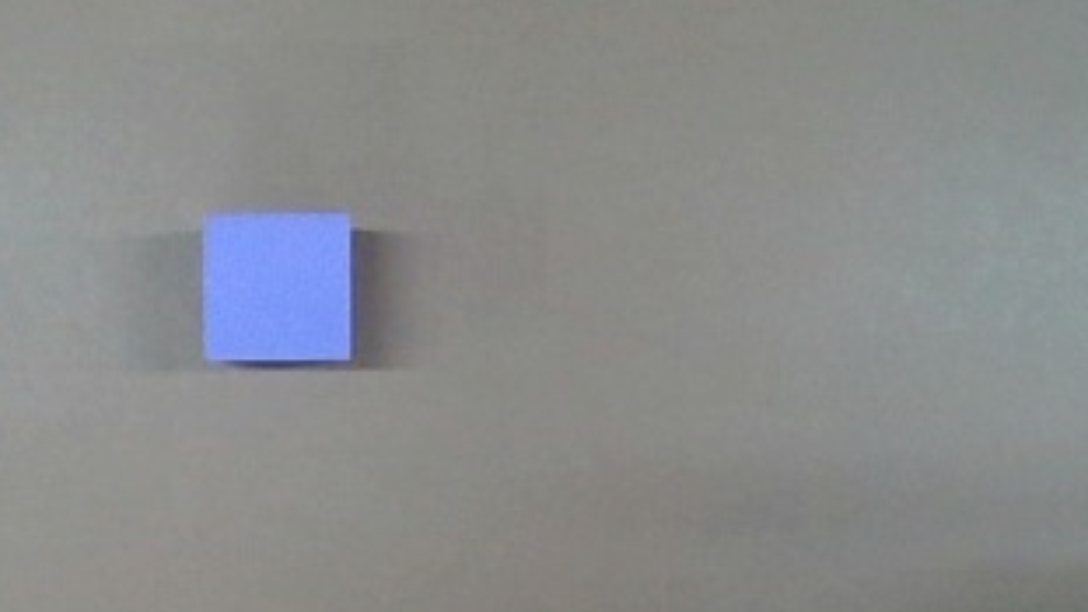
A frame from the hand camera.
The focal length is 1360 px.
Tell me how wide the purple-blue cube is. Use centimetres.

6.1 cm

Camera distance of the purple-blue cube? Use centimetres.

56.0 cm

